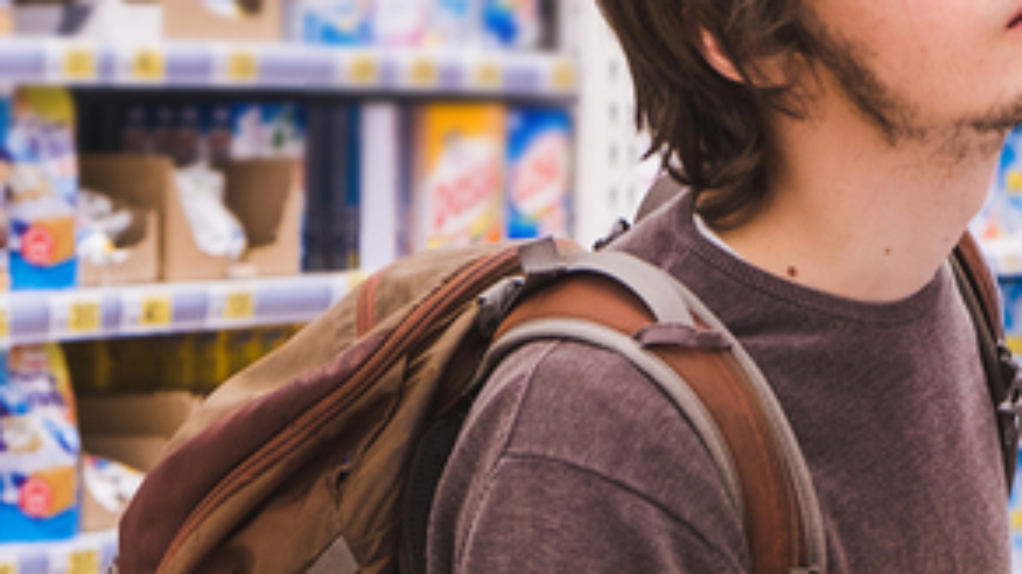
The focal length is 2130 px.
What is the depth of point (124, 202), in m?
2.79
